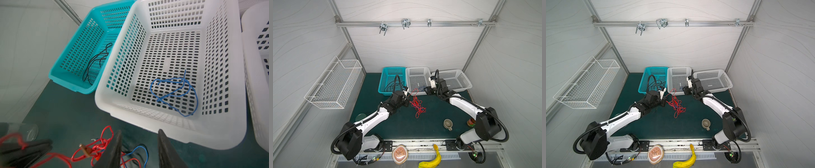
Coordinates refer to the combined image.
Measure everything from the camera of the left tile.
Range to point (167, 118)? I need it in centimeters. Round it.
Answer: about 19 centimeters
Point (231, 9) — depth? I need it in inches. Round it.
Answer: about 7 inches
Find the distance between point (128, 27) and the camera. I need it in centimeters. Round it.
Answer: about 29 centimeters
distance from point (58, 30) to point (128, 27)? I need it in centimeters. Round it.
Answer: about 53 centimeters
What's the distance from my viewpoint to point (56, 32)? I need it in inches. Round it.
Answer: about 22 inches
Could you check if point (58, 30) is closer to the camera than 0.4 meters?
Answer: no
